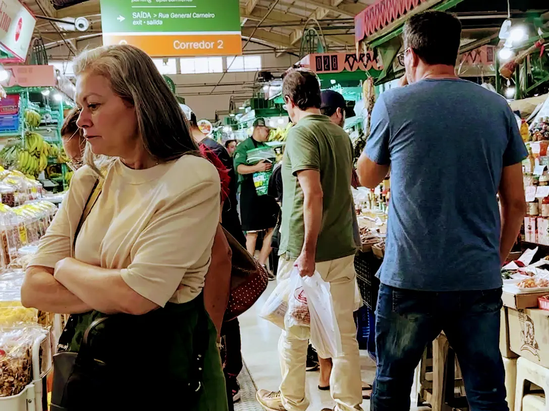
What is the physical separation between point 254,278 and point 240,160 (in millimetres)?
4471

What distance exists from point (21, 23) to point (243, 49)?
17940mm

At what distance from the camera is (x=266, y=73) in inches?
485

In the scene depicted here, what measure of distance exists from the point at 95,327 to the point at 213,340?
31cm

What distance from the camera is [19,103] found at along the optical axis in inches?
288

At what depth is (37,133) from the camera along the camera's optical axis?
8320 mm

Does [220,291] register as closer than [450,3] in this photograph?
Yes

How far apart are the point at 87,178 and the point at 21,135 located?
23.0ft

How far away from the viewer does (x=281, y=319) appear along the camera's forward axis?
301 cm

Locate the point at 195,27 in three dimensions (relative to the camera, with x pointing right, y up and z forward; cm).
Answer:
(-91, 205, 668)

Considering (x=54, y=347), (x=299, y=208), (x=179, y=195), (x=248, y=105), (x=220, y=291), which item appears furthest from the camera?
(x=248, y=105)

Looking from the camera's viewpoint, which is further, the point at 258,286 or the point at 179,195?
the point at 258,286

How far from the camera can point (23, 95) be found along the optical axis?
809 centimetres

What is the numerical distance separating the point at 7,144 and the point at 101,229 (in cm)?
758

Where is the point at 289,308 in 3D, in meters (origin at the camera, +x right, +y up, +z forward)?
(0.08, -0.52, 2.93)

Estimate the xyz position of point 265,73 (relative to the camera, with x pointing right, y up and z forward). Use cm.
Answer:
(-19, 284, 1245)

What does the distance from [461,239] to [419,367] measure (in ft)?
5.15

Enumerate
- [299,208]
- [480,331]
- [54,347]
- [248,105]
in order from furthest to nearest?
[248,105]
[299,208]
[54,347]
[480,331]

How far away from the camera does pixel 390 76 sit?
5297 mm

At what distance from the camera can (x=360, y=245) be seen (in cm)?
328

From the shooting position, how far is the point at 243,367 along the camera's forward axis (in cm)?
417

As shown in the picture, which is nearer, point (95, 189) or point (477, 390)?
point (95, 189)

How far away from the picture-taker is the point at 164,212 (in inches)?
51.8
